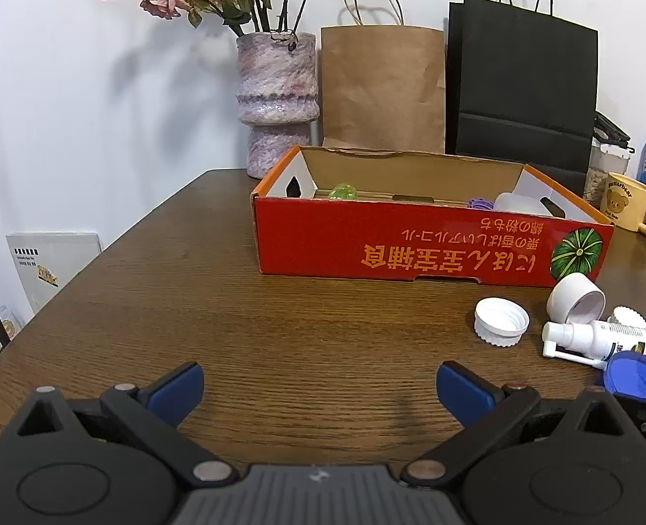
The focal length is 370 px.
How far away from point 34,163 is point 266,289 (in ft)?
2.861

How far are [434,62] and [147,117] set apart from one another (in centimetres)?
55.8

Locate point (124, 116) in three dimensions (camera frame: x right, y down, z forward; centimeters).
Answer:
(-42.1, -31.4, 65.2)

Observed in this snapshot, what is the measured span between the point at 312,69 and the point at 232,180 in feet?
0.741

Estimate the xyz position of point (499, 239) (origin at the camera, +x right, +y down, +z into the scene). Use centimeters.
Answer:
(14.4, -2.0, 27.5)

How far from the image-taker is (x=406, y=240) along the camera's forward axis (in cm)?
28.4

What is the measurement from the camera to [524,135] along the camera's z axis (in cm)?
49.5

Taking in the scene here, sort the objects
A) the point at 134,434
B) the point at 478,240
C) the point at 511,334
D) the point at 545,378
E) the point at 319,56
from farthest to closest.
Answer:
the point at 319,56 → the point at 478,240 → the point at 511,334 → the point at 545,378 → the point at 134,434

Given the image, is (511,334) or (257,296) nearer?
(511,334)

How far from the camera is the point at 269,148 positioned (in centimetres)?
55.4

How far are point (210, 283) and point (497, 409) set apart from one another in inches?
10.38

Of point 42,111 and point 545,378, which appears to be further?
point 42,111

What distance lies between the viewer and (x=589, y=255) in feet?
0.894

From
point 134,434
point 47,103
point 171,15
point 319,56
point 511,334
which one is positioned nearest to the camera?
point 134,434

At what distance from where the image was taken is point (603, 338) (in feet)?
0.636

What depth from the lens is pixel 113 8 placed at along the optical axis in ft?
1.750

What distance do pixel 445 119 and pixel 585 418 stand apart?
1.833 feet

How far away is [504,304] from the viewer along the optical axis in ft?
0.806

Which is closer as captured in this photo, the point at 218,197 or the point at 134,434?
the point at 134,434

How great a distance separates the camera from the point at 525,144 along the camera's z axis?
0.500 m

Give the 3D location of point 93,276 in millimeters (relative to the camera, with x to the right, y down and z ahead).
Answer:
(-227, 12, 311)

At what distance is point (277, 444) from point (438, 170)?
417 mm

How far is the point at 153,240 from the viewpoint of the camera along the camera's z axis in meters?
0.383
